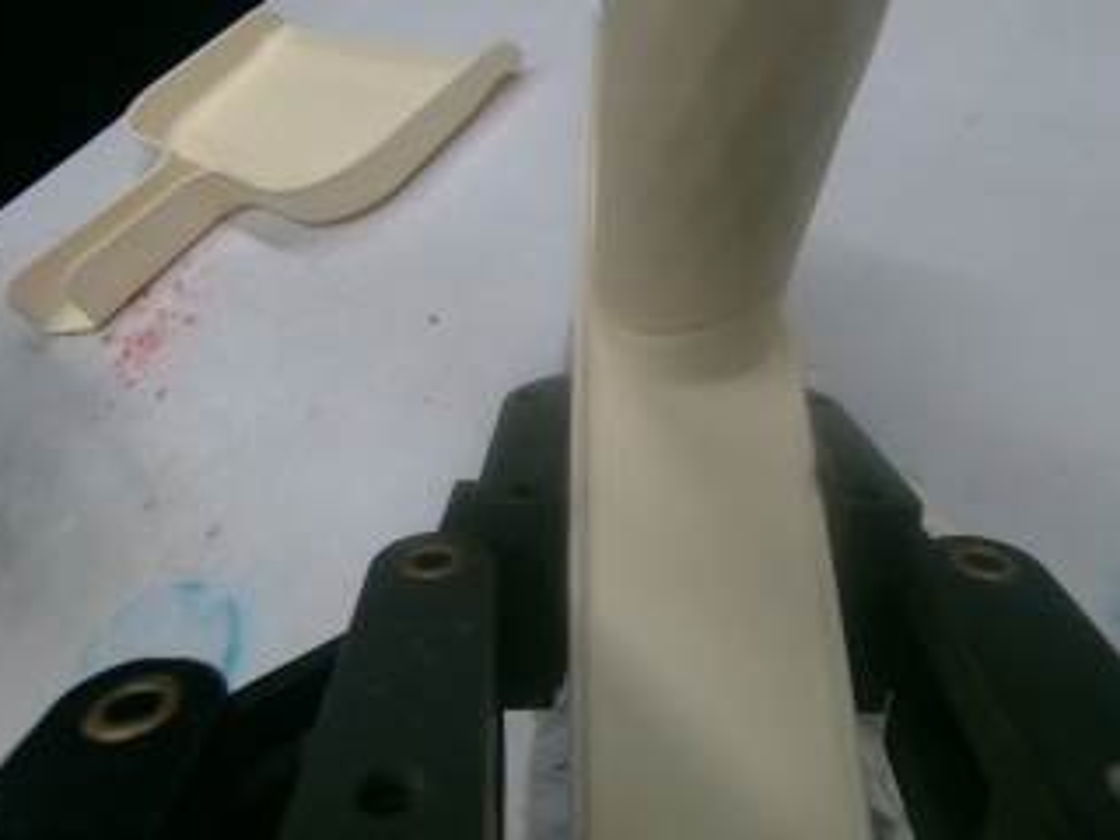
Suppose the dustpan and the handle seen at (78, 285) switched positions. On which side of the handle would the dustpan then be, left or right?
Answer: left
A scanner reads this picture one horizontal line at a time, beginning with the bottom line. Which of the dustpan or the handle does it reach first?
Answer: the handle
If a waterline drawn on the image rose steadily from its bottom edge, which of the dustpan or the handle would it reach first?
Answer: the handle
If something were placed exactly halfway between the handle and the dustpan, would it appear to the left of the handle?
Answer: no
